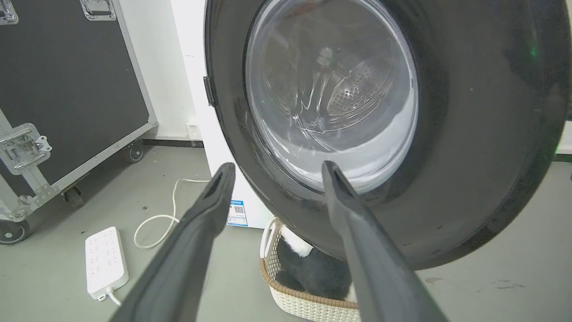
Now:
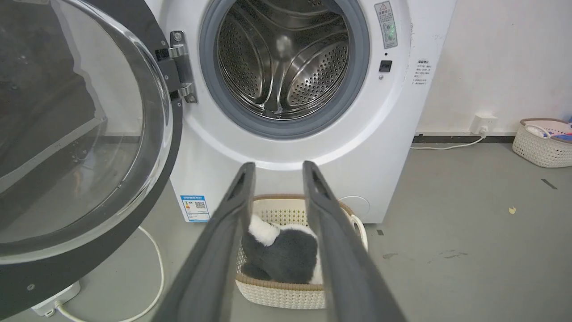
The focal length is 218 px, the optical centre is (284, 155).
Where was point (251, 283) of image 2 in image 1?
[285, 292]
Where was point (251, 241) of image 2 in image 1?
[286, 250]
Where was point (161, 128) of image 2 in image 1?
moved
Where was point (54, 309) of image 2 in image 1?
[106, 295]
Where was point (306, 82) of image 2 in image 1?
[346, 92]
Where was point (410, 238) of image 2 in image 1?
[457, 263]
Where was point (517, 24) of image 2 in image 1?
out of view
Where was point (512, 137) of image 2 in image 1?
out of view
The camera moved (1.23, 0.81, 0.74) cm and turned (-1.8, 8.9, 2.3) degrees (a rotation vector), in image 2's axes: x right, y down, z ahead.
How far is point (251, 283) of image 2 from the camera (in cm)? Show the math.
In image 1: (285, 292)
Lens distortion: small
Without the rotation = (285, 292) rotated by (1.8, -8.9, -2.3) degrees = (257, 284)
Parallax in x = 257 - 251 = 6 px, too small to triangulate
Depth: about 39.6 cm
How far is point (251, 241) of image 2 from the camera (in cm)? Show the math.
In image 1: (286, 250)
Lens distortion: small
Without the rotation = (286, 250) rotated by (1.8, -8.9, -2.3) degrees = (256, 243)
Parallax in x = 256 - 251 = 5 px, too small to triangulate
Depth: about 52.9 cm
